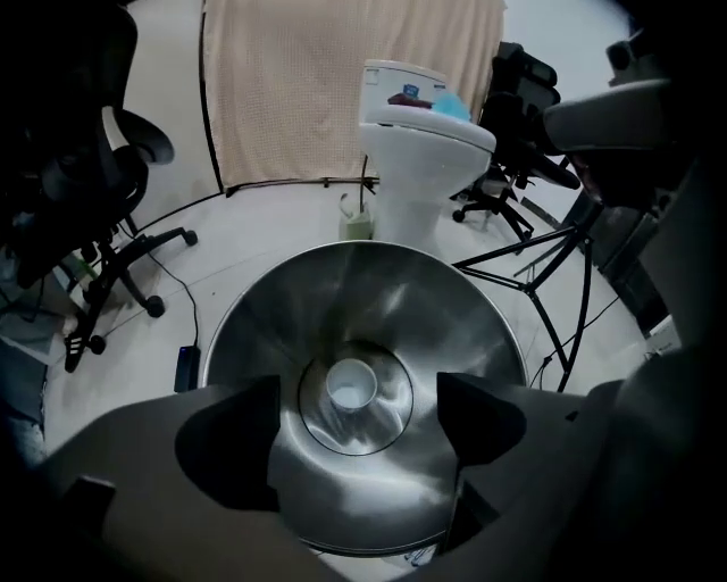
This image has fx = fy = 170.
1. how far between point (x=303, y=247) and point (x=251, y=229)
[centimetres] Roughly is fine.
Approx. 30 centimetres.
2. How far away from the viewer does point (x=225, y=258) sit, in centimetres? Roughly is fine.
Approx. 53 centimetres.
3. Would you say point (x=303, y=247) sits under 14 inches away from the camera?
No.
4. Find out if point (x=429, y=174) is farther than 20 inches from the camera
No.
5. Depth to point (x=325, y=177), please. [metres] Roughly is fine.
Approx. 1.06 metres.
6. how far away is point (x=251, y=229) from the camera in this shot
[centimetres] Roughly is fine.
Approx. 66 centimetres.
